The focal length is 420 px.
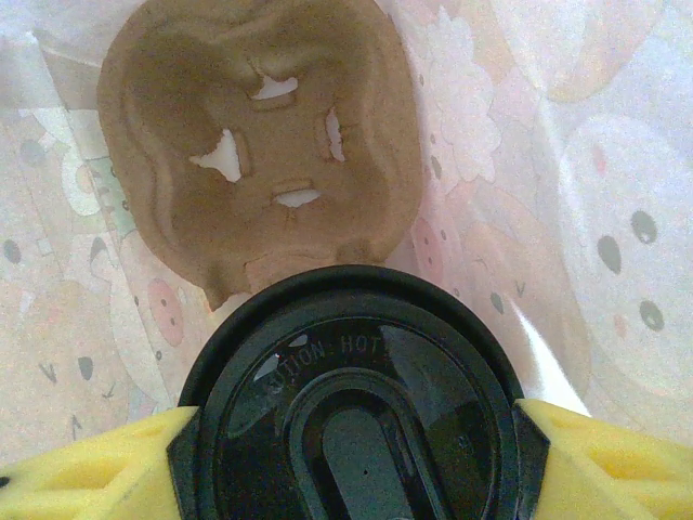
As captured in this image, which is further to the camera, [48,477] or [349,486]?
[349,486]

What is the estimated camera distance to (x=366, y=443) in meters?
0.09

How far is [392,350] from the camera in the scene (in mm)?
88

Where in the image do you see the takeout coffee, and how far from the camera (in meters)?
(357,412), 0.086 meters

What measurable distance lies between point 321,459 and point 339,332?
26 mm

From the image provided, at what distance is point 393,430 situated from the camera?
8.6 cm

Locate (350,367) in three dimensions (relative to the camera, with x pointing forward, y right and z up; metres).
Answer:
(0.087, 0.000, -0.022)

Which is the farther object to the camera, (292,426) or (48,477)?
(292,426)

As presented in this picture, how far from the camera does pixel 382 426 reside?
8.6 centimetres

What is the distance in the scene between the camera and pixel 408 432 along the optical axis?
8.6cm

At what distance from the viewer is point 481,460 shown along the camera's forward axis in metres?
0.09

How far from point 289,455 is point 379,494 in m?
0.02

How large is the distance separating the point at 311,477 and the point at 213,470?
0.02 meters

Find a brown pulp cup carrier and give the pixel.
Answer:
[249,141]

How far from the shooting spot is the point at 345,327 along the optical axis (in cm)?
8.8

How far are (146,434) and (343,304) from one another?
0.04m

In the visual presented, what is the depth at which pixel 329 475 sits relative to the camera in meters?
0.09

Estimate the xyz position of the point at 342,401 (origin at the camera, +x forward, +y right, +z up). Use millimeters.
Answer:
(86, -1, -29)
